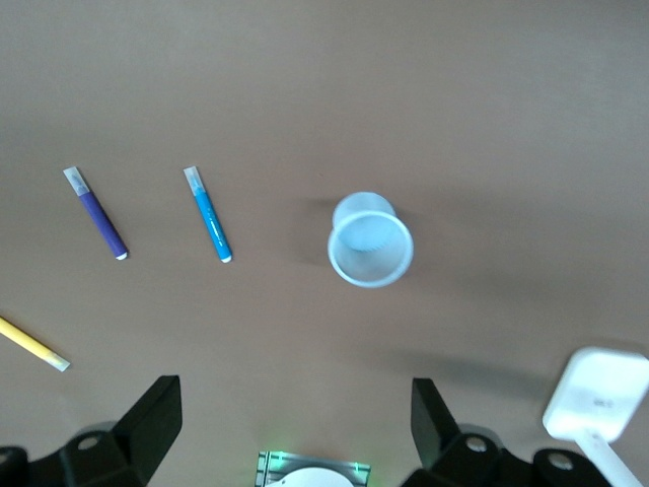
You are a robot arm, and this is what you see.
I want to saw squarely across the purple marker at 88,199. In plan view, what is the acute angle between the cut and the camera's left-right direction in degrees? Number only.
27
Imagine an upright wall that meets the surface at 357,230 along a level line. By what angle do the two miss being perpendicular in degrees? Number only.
1
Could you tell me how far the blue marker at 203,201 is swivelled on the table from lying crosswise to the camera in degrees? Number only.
72
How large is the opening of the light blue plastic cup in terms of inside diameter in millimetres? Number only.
83
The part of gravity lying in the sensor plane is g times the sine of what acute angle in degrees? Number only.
21
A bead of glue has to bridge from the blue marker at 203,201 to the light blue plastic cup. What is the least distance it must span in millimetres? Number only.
140
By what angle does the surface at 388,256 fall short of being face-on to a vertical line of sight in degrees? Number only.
88
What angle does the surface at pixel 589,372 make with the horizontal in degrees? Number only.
5
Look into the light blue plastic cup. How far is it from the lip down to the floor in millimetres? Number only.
89
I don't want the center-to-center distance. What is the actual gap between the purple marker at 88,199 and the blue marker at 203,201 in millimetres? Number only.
120
